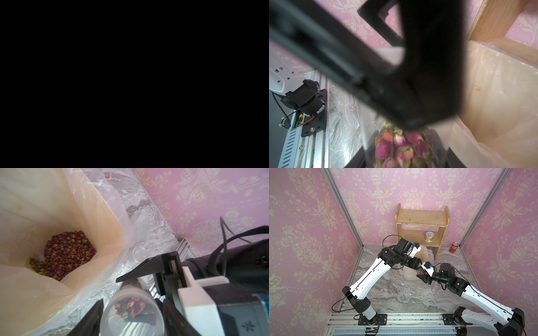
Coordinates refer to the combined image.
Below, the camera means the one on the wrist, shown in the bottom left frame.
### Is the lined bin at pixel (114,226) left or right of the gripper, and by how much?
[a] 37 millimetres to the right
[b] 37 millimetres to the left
b

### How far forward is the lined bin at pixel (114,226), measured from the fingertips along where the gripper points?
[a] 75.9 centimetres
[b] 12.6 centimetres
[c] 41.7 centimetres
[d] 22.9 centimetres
b

